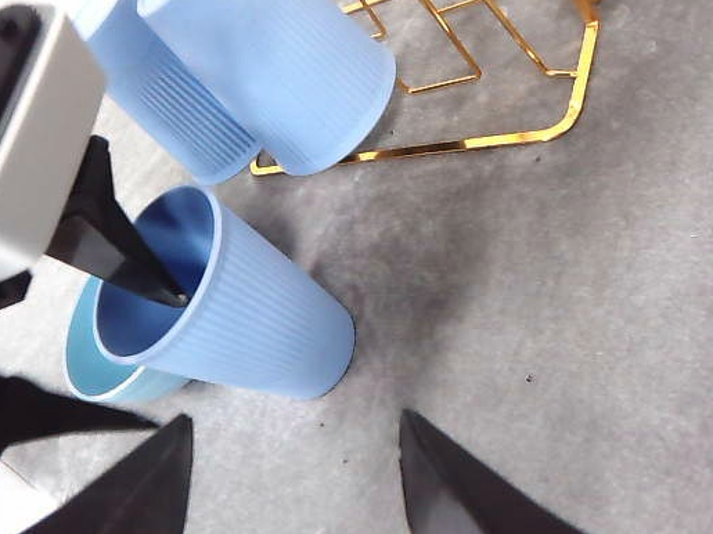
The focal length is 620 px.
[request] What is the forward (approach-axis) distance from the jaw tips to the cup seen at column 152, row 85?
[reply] Approximately 245 mm.
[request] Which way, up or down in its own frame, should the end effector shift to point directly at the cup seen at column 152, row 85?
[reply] Up.
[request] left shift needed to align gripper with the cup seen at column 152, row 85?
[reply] Yep.
